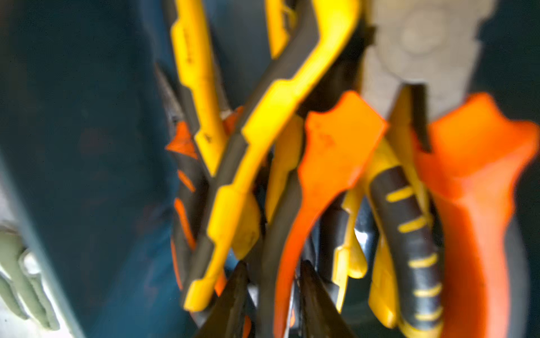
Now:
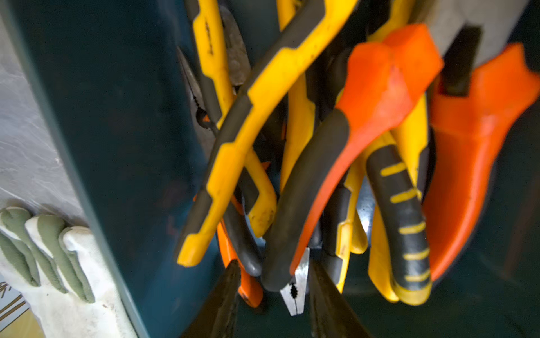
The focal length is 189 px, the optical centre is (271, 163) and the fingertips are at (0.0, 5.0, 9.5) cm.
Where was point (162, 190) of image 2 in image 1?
[137, 215]
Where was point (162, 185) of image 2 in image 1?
[137, 210]
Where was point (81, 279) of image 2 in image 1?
[44, 305]
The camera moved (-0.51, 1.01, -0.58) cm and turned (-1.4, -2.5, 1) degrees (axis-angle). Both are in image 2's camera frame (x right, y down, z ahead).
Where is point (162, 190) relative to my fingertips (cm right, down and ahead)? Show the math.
Match in image 1: (137, 215)
Lens distortion: small
With the camera's turn undone = (137, 215) rotated by (1.4, 2.5, -1) degrees = (151, 211)
Shift in y = 211 - 190 = 21 px
Pixels from centre = 211 - 163 = 48 px
Depth = (focal length * move down - pixels from centre * move ahead) / shift = (189 * 1.01 - 48 * (-0.58)) / 21 = (190.89 - (-27.84)) / 21 = 218.73 / 21 = 10.4 cm
Right of the camera = (x - centre x) * depth / focal length = (162 - 271) * 10.4 / 189 = -6.0 cm
Down from the camera = (y - centre y) * depth / focal length = (190 - 163) * 10.4 / 189 = 1.5 cm
From the fingertips = (right, down, depth) - fingertips = (-6.0, 1.5, 10.4) - (0.0, 5.0, 9.5) = (-6.0, -3.5, 0.9) cm
Between the fingers? no
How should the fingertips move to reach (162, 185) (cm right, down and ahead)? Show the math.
Match in image 1: (137, 210)
Lens distortion: small, but non-square pixels can throw off triangulation
Depth: about 10.7 cm
Right of the camera = (x - centre x) * depth / focal length = (162 - 271) * 10.7 / 189 = -6.2 cm
Down from the camera = (y - centre y) * depth / focal length = (185 - 163) * 10.7 / 189 = 1.2 cm
From the fingertips = (right, down, depth) - fingertips = (-6.2, 1.2, 10.7) - (0.0, 5.0, 9.5) = (-6.2, -3.8, 1.2) cm
Between the fingers? no
